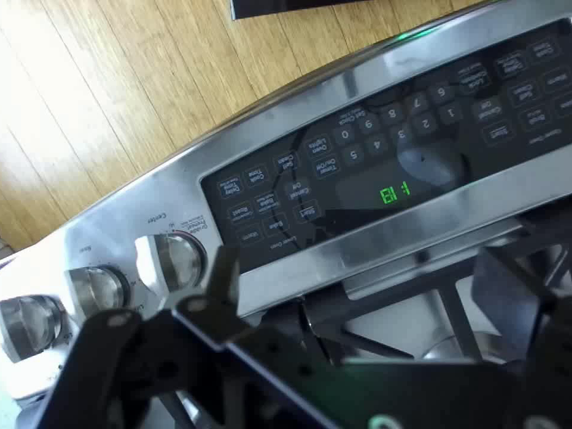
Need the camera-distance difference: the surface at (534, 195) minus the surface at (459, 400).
22.8 cm
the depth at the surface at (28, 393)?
37.1 cm
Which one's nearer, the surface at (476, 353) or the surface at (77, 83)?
the surface at (476, 353)
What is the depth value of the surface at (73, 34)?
115.8 cm
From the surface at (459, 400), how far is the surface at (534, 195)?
27.3 cm
